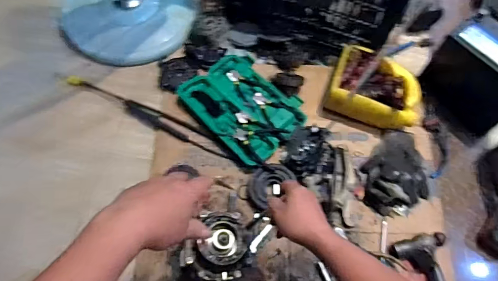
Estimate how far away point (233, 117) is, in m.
0.96
